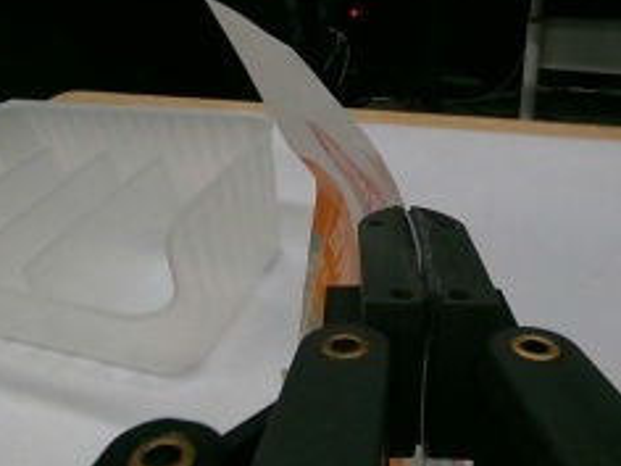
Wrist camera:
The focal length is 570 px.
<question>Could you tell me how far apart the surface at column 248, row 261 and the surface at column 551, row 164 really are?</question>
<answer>252 mm</answer>
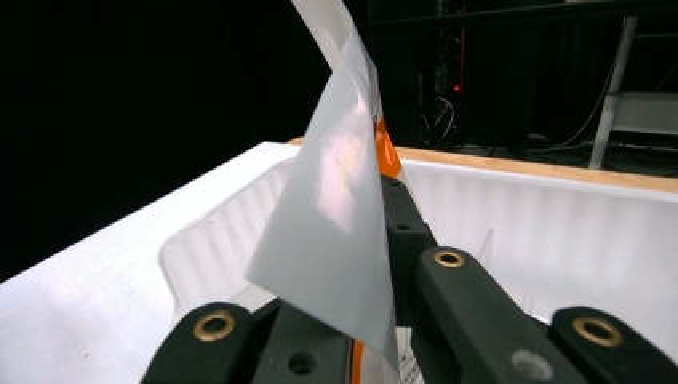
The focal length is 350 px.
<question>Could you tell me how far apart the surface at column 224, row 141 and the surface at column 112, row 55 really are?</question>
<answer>413 mm</answer>
